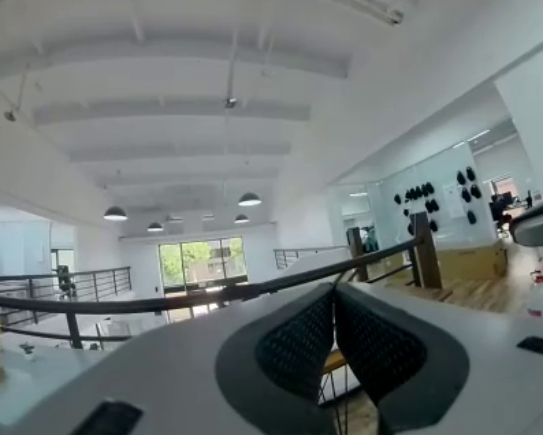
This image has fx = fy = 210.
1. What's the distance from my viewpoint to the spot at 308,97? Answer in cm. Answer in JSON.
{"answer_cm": 332.3}
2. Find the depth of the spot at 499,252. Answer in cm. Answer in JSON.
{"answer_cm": 189.7}
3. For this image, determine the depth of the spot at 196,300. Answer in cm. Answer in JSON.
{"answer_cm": 131.3}
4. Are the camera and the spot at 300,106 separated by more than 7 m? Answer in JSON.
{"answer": false}
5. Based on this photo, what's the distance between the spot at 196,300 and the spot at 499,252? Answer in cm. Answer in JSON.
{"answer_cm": 378.9}
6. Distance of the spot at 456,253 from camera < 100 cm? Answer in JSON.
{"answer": false}
